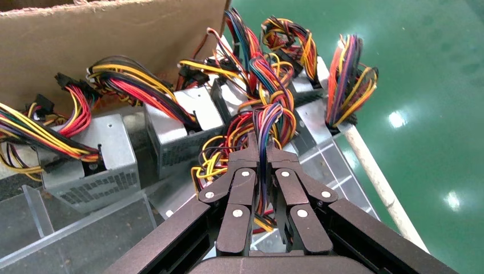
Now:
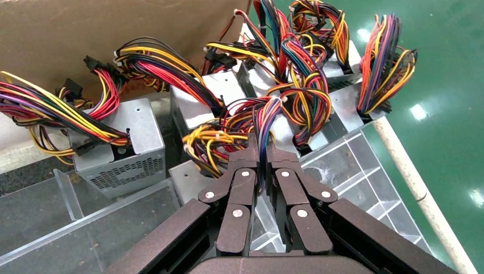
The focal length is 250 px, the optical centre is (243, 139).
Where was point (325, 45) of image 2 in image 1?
[294, 62]
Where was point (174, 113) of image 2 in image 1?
[148, 127]
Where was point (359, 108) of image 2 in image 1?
[327, 121]
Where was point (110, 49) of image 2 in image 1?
[83, 66]
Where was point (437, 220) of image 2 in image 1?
[404, 225]
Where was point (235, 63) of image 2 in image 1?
[208, 79]
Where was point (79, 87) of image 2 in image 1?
[51, 103]
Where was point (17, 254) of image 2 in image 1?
out of view
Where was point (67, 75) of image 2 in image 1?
[38, 90]
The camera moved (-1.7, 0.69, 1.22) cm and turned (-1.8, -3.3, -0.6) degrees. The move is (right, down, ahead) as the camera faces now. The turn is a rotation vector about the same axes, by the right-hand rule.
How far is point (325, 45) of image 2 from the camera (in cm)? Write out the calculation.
Match in image 1: (294, 62)
Lens distortion: small
Corrected for the turn = (294, 62) rotated by (1.8, 3.3, 0.6) degrees = (311, 53)
Parallax in x = 311 - 325 = -14 px
Pixels from centre = 311 - 243 = 68 px
Depth = (focal length × move right - pixels from centre × move ahead) / parallax = (250 × (-1.7) - 68 × 1.22) / (-14) = (-425 - 82.96) / (-14) = -507.96 / (-14) = 36.3 cm
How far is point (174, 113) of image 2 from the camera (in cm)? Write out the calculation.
Match in image 1: (148, 127)
Lens distortion: small
Corrected for the turn = (148, 127) rotated by (1.8, 3.3, 0.6) degrees = (164, 119)
Parallax in x = 164 - 174 = -10 px
Pixels from centre = 164 - 243 = -79 px
Depth = (focal length × move right - pixels from centre × move ahead) / parallax = (250 × (-1.7) - (-79) × 1.22) / (-10) = (-425 - (-96.38)) / (-10) = -328.62 / (-10) = 32.9 cm
